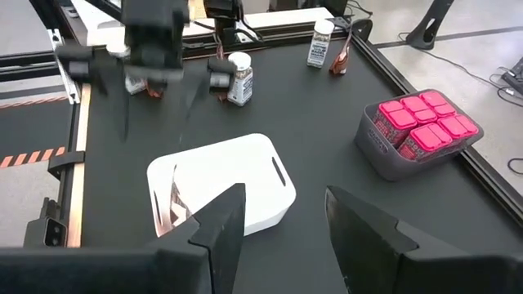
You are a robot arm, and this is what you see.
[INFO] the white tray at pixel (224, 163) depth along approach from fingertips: 285 mm
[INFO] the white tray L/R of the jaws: left
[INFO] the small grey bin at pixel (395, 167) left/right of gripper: right
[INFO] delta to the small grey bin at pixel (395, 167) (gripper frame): 220 mm to the right, 139 mm down, 325 mm forward
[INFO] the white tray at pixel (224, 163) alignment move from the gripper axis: 72 mm to the left, 113 mm down
